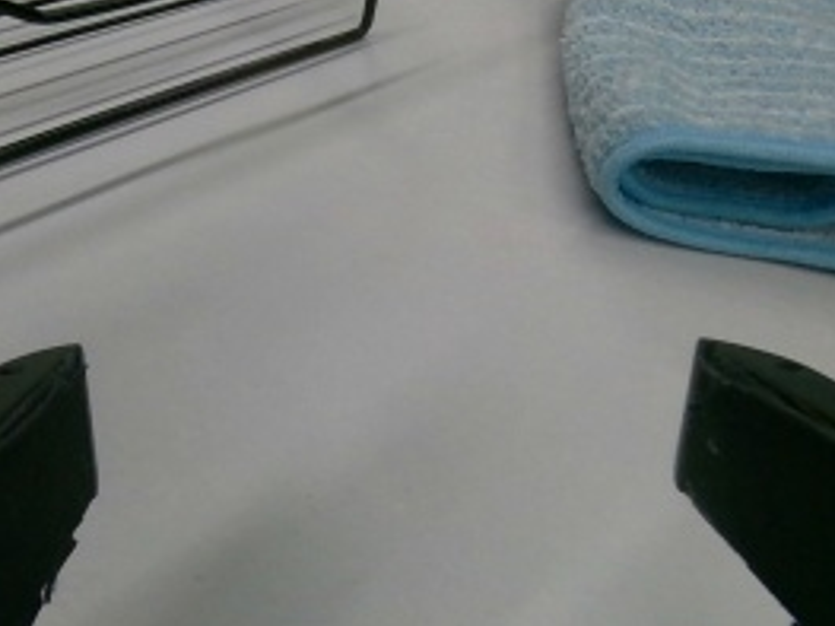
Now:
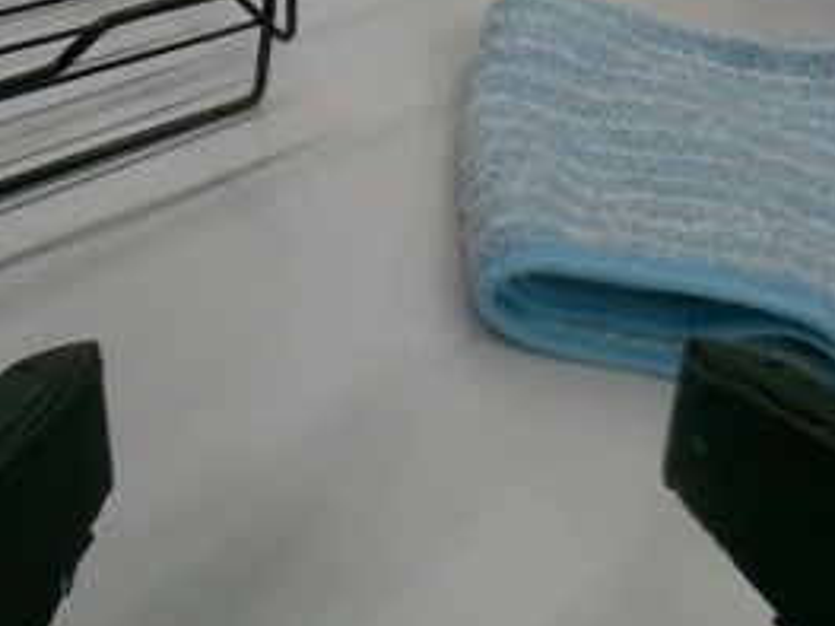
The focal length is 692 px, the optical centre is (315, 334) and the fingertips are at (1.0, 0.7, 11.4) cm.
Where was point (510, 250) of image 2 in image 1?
[634, 135]
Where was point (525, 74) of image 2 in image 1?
out of view
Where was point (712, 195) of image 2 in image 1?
[820, 90]
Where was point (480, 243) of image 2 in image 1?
[602, 134]
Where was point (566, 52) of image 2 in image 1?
out of view
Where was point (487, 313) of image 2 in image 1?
[609, 201]
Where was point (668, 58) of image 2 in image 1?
out of view
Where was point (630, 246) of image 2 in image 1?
[750, 128]
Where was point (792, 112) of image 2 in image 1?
out of view
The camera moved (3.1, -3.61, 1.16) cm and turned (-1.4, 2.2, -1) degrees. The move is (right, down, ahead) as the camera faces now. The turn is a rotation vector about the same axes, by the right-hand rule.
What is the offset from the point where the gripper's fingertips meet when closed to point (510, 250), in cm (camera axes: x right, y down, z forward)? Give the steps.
Same point in image 1: (634, 135)
Lens distortion: small
Without the rotation = (634, 135) rotated by (1.4, -2.2, 1) degrees = (608, 125)
Parallax in y = 125 − 250 = -125 px
Pixels from centre = 125 − 334 = -209 px
Depth = (focal length × move down − pixels from centre × move ahead) ÷ parallax = (692 × (-3.61) − (-209) × 1.16) ÷ (-125) = (-2498.12 − (-242.44)) ÷ (-125) = -2255.68 ÷ (-125) = 18.0 cm
Right of the camera = (x − centre x) × depth ÷ focal length = (510 − 315) × 18.0 ÷ 692 = 5.1 cm
Down from the camera = (y − centre y) × depth ÷ focal length = (250 − 334) × 18.0 ÷ 692 = -2.2 cm
Offset = (right, down, depth) − fingertips = (5.1, -2.2, 18.0) − (1.0, 0.7, 11.4) = (4.1, -2.9, 6.6) cm
If I closed now, would that point be between the fingertips? no
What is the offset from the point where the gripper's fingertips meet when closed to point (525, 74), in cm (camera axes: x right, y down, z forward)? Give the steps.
Same point in image 1: out of view, so can't triangulate
Estimated depth ≈ 23.3 cm
Right of the camera = (x − centre x) × depth ÷ focal length = (525 − 315) × 23.3 ÷ 692 = 7.1 cm
Down from the camera = (y − centre y) × depth ÷ focal length = (74 − 334) × 23.3 ÷ 692 = -8.8 cm
Offset = (right, down, depth) − fingertips = (7.1, -8.8, 23.3) − (1.0, 0.7, 11.4) = (6.1, -9.5, 11.9) cm
If I closed now, would that point be between the fingertips? no
